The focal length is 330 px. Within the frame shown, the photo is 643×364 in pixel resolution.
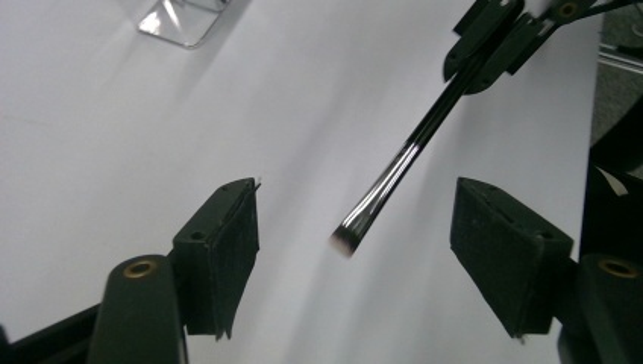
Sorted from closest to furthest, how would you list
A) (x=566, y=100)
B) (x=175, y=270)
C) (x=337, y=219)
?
1. (x=175, y=270)
2. (x=337, y=219)
3. (x=566, y=100)

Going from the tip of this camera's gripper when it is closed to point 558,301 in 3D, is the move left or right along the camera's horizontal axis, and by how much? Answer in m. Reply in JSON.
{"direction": "right", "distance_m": 0.040}

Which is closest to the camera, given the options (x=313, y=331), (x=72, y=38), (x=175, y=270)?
(x=175, y=270)

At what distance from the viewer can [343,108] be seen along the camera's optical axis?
0.241 meters

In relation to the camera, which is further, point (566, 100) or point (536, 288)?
point (566, 100)

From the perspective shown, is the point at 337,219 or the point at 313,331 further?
the point at 337,219

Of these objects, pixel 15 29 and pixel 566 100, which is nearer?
pixel 566 100

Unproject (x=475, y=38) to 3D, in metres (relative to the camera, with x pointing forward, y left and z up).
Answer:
(0.140, -0.066, 0.061)

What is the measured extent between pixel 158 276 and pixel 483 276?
7.8 centimetres

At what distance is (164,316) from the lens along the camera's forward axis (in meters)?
0.054

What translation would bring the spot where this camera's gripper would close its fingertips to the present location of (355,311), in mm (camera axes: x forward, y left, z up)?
(76, -10, -67)

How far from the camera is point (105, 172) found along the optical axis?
0.222 metres

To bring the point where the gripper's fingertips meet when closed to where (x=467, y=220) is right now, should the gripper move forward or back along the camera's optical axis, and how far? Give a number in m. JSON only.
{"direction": "back", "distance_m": 0.021}

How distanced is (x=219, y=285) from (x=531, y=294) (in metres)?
0.067

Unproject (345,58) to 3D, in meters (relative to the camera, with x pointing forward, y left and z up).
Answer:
(0.258, -0.018, 0.097)

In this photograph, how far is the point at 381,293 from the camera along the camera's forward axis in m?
0.193

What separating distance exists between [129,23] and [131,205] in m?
0.162

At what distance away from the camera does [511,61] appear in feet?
0.464

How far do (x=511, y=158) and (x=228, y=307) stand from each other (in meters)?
0.217

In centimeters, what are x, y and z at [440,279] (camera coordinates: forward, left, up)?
(19.6, -7.1, -5.8)

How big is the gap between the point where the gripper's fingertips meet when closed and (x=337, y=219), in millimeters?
98

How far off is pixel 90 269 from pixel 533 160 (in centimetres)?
29.5

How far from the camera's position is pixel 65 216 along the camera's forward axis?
21.1 cm

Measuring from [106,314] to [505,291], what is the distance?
0.270ft

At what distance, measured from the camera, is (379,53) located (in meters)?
0.260

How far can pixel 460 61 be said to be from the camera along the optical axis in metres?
0.145

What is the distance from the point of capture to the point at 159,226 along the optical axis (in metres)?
0.208
